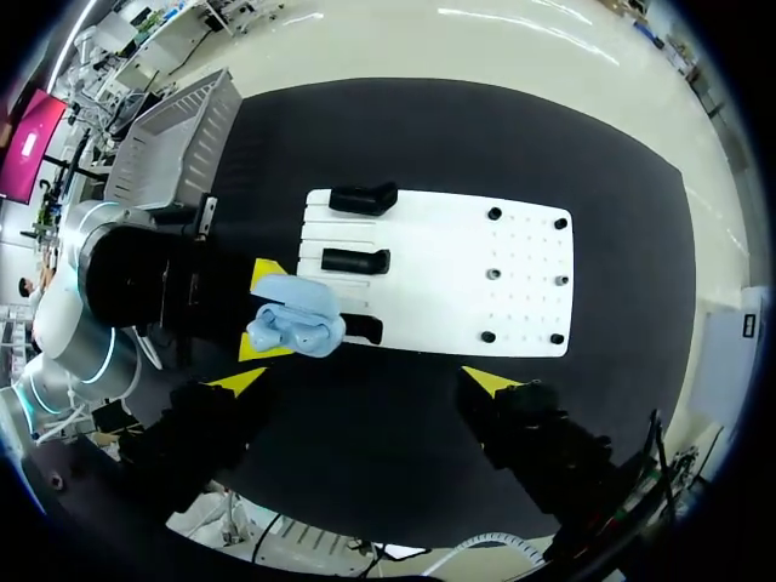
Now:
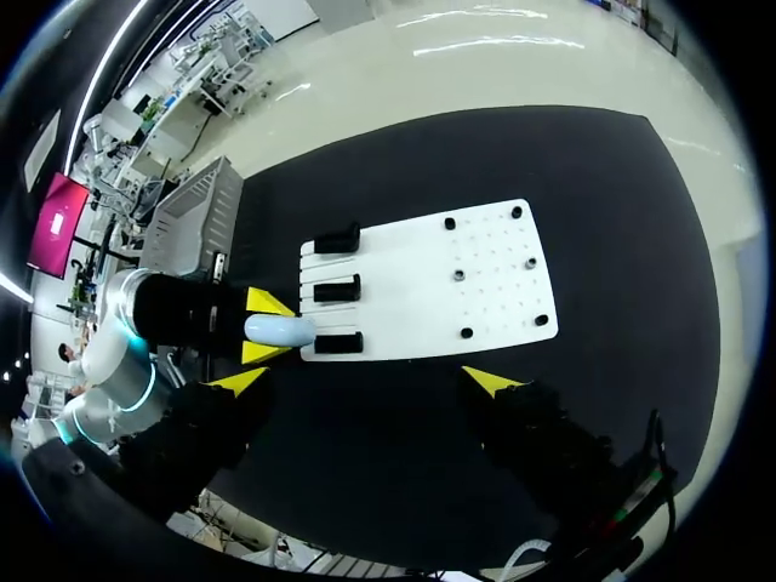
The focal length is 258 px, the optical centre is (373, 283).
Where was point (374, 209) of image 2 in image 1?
[405, 168]
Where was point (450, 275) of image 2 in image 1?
[484, 271]
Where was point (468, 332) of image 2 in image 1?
[490, 336]
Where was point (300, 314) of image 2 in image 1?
[296, 277]
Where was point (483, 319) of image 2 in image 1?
[506, 325]
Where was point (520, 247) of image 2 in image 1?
[555, 261]
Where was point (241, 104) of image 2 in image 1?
[246, 24]
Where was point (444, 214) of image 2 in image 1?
[490, 200]
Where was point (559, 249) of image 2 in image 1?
[587, 274]
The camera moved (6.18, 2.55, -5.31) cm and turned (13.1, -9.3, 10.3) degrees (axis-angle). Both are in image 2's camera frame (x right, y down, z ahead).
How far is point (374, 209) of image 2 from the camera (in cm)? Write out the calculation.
Match in image 1: (405, 168)
Lens distortion: too large to triangulate
Depth ≈ 32.5 cm
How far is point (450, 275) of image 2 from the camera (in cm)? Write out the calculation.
Match in image 1: (484, 271)
Lens distortion: too large to triangulate
Depth ≈ 26.4 cm
